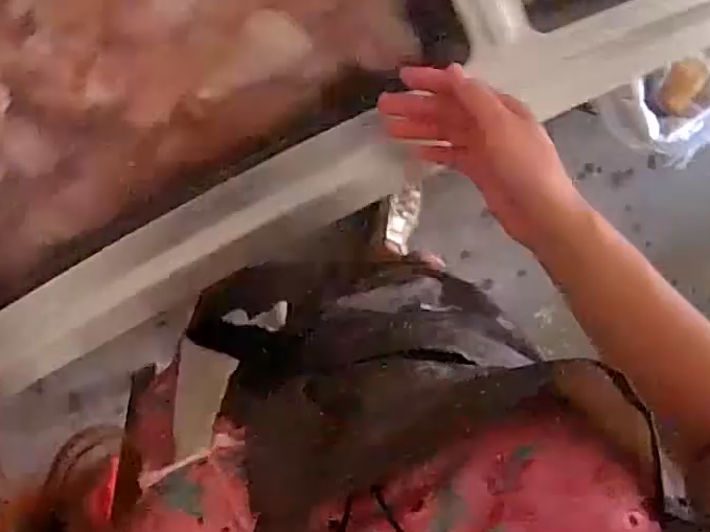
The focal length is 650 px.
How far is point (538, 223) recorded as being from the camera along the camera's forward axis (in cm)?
37.4

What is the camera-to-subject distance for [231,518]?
0.786ft

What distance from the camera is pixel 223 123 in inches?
21.12

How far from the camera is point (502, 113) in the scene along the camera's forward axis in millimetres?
370

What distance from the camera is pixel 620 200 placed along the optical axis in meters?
1.474

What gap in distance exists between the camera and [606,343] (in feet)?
1.193

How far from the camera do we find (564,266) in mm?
372

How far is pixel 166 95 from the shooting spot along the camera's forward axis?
52.0 centimetres

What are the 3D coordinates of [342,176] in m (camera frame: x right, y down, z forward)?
(-0.010, -0.071, 0.516)

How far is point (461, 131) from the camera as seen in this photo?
0.420m
